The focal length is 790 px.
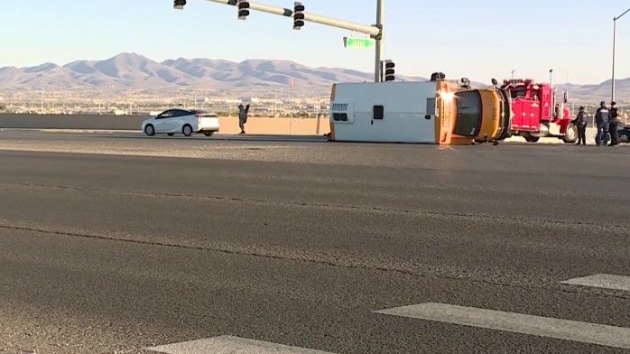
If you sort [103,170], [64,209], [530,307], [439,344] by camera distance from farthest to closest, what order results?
1. [103,170]
2. [64,209]
3. [530,307]
4. [439,344]

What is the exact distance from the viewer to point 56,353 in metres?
4.66

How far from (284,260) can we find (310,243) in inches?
38.2

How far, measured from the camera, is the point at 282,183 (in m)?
14.5

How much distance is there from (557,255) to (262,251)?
2870 mm

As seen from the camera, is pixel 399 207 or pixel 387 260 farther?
pixel 399 207

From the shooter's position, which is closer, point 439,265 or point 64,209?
point 439,265

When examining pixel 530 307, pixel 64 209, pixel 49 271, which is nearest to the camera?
pixel 530 307

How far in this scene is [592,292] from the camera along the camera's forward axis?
617cm

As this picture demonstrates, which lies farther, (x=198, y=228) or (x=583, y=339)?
(x=198, y=228)

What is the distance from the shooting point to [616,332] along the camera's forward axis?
5055mm

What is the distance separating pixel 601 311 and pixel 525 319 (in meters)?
0.63

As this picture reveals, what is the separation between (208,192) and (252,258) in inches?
221

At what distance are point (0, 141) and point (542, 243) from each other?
25.2 meters

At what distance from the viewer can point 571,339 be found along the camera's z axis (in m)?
4.90

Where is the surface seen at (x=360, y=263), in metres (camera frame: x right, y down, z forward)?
(0.42, 0.79, 7.31)

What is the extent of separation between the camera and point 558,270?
23.0 ft

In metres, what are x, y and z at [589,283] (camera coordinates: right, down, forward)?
(2.22, 0.86, 6.48)

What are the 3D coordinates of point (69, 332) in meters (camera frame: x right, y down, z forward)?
(-1.57, 1.00, 5.09)

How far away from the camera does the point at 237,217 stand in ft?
33.9

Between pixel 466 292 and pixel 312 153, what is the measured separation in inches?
646

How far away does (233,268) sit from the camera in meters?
7.11

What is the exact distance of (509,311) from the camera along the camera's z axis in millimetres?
5589
